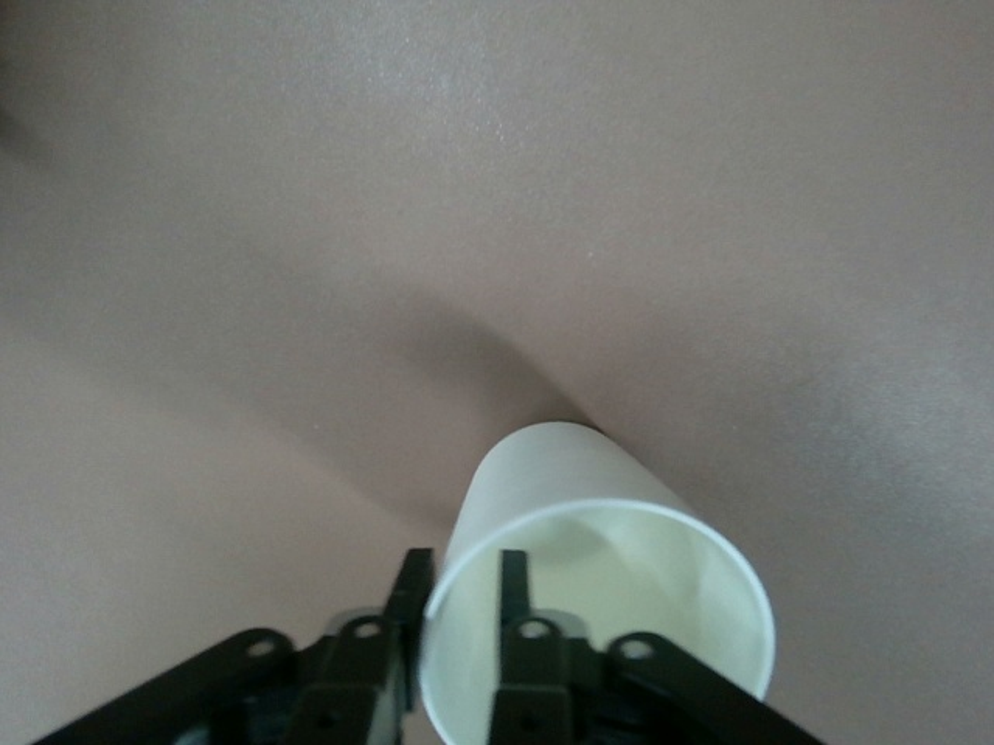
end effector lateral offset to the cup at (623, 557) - Right by 5 cm
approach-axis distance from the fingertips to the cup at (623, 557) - 4 cm
